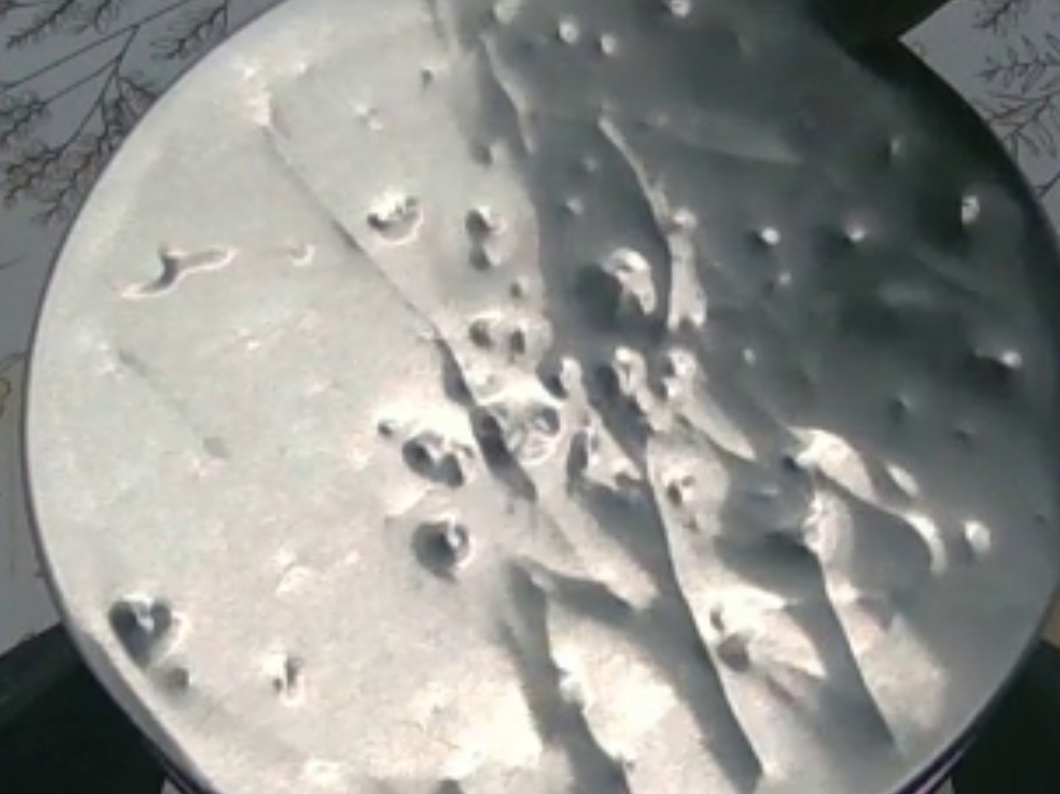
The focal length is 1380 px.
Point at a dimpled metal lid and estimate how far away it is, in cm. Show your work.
Location: (554, 431)
Edge pixels: (126, 148), (975, 715)
Apparent span = √((975 − 126)² + (715 − 148)²) = 1021 px
True span ≈ 8.1 cm
Distance = focal length × true span / apparent span = 1380 × 8.1 / 1021 = 10.9 cm
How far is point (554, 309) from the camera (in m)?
0.107
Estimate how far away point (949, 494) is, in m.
0.101
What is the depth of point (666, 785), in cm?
9.3
